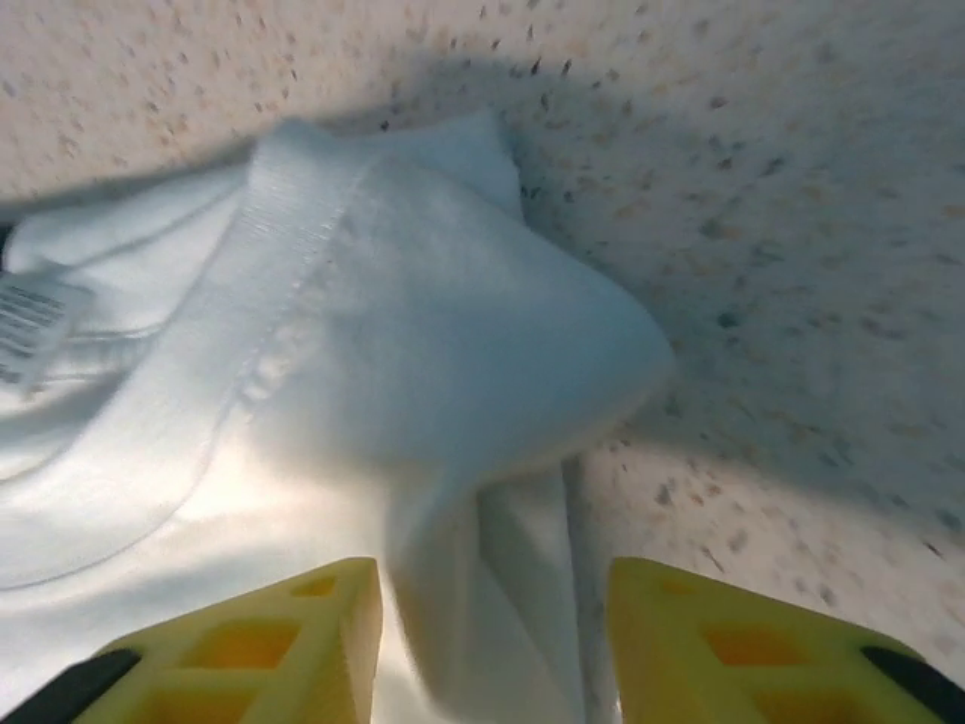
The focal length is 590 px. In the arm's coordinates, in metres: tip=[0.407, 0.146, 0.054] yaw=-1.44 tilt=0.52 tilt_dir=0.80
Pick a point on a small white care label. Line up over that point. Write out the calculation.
Small white care label: at (41, 309)
Spot straight below the gripper: (524, 550)
Gap right in the image ≈ -0.106 m
Gap up in the image ≈ 0.046 m
Image right, in the arm's axes = (cos(yaw), sin(yaw)) = (cos(-1.44), sin(-1.44)) = (0.130, -0.991)
Image up, in the arm's axes = (-sin(yaw), cos(yaw)) = (0.991, 0.130)
Move = gap right * image right + gap up * image up = -0.106 * (0.130, -0.991) + 0.046 * (0.991, 0.130) = (0.032, 0.111) m
Target = tip + move = (0.407, 0.146) + (0.032, 0.111) = (0.439, 0.257) m
Length of the move = sqrt(0.032^2 + 0.111^2) = 0.116 m
Lined up to begin with (within 0.02 m)? 0.116 >= 0.02, so no
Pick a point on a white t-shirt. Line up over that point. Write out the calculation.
White t-shirt: at (329, 361)
Spot straight below the gripper: (524, 550)
Gap right in the image ≈ -0.023 m
Gap up in the image ≈ 0.036 m
Image right, in the arm's axes = (cos(yaw), sin(yaw)) = (cos(-1.44), sin(-1.44)) = (0.130, -0.991)
Image up, in the arm's axes = (-sin(yaw), cos(yaw)) = (0.991, 0.130)
Move = gap right * image right + gap up * image up = -0.023 * (0.130, -0.991) + 0.036 * (0.991, 0.130) = (0.033, 0.027) m
Target = tip + move = (0.407, 0.146) + (0.033, 0.027) = (0.440, 0.173) m
Length of the move = sqrt(0.033^2 + 0.027^2) = 0.043 m
Lined up to begin with (within 0.02 m)? 0.043 >= 0.02, so no
